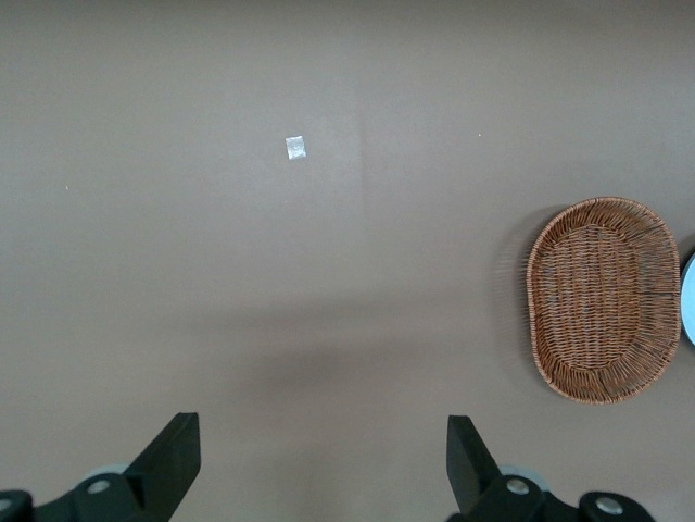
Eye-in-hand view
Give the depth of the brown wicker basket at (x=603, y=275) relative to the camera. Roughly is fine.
63 cm.
